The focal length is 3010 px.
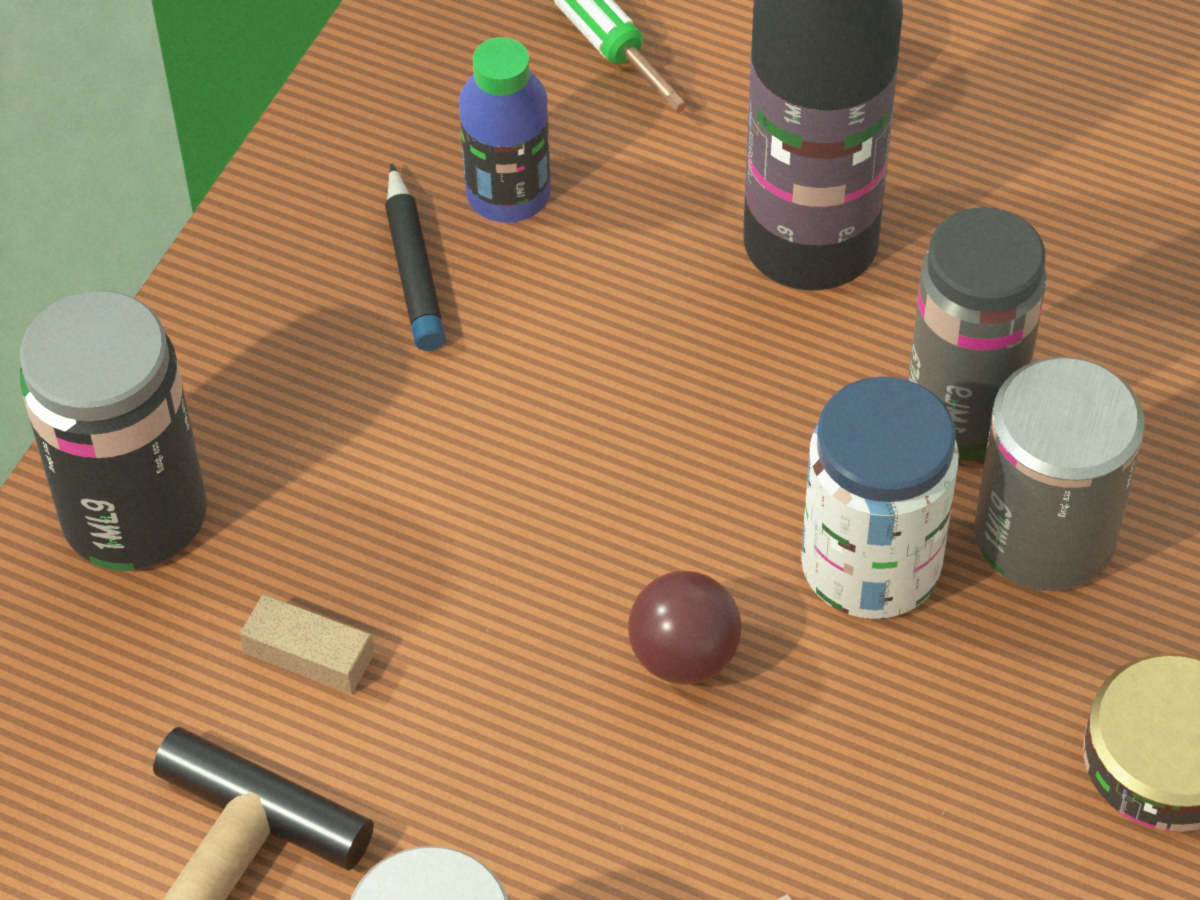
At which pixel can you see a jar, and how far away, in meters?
[977, 315], 1.487 meters

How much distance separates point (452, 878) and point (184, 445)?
297mm

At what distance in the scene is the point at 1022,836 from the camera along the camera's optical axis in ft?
4.807

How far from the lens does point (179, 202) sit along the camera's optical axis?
2530 millimetres

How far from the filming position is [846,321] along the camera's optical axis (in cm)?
164.5

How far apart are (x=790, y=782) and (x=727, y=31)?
19.66 inches

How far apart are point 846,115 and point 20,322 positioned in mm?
985

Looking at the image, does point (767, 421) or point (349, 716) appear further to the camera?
point (767, 421)

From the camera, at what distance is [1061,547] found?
150.6cm

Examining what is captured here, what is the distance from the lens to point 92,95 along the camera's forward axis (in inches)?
91.00

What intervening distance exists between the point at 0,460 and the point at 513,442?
89.6 centimetres

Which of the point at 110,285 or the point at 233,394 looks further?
the point at 110,285

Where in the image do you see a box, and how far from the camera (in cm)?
(307, 644), 150.7 cm

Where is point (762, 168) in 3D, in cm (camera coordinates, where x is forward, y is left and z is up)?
(159.6, -8.6, 14.9)

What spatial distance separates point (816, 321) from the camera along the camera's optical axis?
1.645 metres

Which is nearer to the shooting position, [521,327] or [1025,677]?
[1025,677]

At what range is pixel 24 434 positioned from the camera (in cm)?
241.1

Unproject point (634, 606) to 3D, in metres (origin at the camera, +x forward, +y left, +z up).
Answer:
(1.495, -0.017, -0.078)

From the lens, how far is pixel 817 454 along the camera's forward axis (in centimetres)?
146.8
